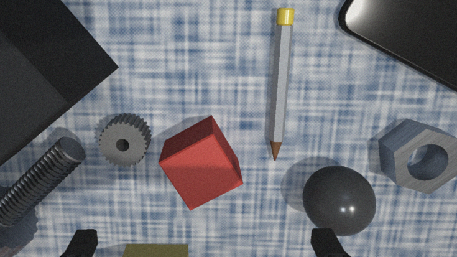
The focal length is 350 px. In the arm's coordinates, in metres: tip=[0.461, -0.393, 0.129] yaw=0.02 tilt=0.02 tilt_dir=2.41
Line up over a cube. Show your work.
Cube: pixel (200, 163)
Where the gripper would land: (204, 167)
Error right in the picture ≈ -0.003 m
Error up in the picture ≈ 0.002 m
Picture right, in the arm's axes = (cos(yaw), sin(yaw)) = (cos(0.02), sin(0.02)) = (1.000, 0.020)
Picture up, in the arm's axes = (-sin(yaw), cos(yaw)) = (-0.020, 1.000)
Move = error right × picture right + error up × picture up = -0.003 × (1.000, 0.020) + 0.002 × (-0.020, 1.000) = (-0.003, 0.002) m
New position = tip + move = (0.461, -0.393) + (-0.003, 0.002) = (0.458, -0.391) m
Length of the move = √((-0.003)² + 0.002²) = 0.004 m
Lined up to begin with (within 0.02 m)? 0.004 < 0.02, so yes
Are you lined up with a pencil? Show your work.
Pencil: pixel (280, 78)
Where the gripper would land: (204, 167)
Error right in the picture ≈ 0.046 m
Error up in the picture ≈ 0.046 m
Picture right, in the arm's axes = (cos(yaw), sin(yaw)) = (cos(0.02), sin(0.02)) = (1.000, 0.020)
Picture up, in the arm's axes = (-sin(yaw), cos(yaw)) = (-0.020, 1.000)
Move = error right × picture right + error up × picture up = 0.046 × (1.000, 0.020) + 0.046 × (-0.020, 1.000) = (0.045, 0.047) m
New position = tip + move = (0.461, -0.393) + (0.045, 0.047) = (0.506, -0.346) m
Length of the move = √(0.045² + 0.047²) = 0.065 m
Lined up (within 0.02 m)? 0.065 ≥ 0.02, so no
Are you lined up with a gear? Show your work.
Gear: pixel (121, 147)
Where the gripper would land: (204, 167)
Error right in the picture ≈ -0.053 m
Error up in the picture ≈ 0.003 m
Picture right, in the arm's axes = (cos(yaw), sin(yaw)) = (cos(0.02), sin(0.02)) = (1.000, 0.020)
Picture up, in the arm's axes = (-sin(yaw), cos(yaw)) = (-0.020, 1.000)
Move = error right × picture right + error up × picture up = -0.053 × (1.000, 0.020) + 0.003 × (-0.020, 1.000) = (-0.053, 0.002) m
New position = tip + move = (0.461, -0.393) + (-0.053, 0.002) = (0.408, -0.391) m
Length of the move = √((-0.053)² + 0.002²) = 0.053 m
Lined up (within 0.02 m)? 0.053 ≥ 0.02, so no
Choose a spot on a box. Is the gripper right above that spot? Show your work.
Box: pixel (0, 67)
Where the gripper would land: (204, 167)
Error right in the picture ≈ -0.078 m
Error up in the picture ≈ 0.067 m
Picture right, in the arm's axes = (cos(yaw), sin(yaw)) = (cos(0.02), sin(0.02)) = (1.000, 0.020)
Picture up, in the arm's axes = (-sin(yaw), cos(yaw)) = (-0.020, 1.000)
Move = error right × picture right + error up × picture up = -0.078 × (1.000, 0.020) + 0.067 × (-0.020, 1.000) = (-0.079, 0.065) m
New position = tip + move = (0.461, -0.393) + (-0.079, 0.065) = (0.382, -0.328) m
Length of the move = √((-0.079)² + 0.065²) = 0.102 m
Lined up (within 0.02 m)? 0.102 ≥ 0.02, so no
